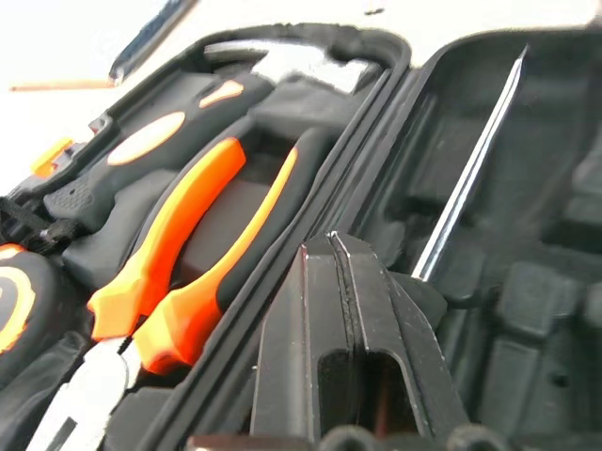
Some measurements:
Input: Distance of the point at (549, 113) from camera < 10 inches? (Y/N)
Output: Y
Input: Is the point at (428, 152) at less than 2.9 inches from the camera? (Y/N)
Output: N
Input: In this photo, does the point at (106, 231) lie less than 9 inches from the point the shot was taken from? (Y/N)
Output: Y
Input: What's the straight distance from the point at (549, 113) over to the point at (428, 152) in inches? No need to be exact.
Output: around 2 inches
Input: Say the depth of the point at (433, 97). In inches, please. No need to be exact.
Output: around 6 inches
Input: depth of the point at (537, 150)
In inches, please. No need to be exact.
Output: around 5 inches
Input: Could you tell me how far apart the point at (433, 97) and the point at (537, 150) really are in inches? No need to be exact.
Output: around 2 inches
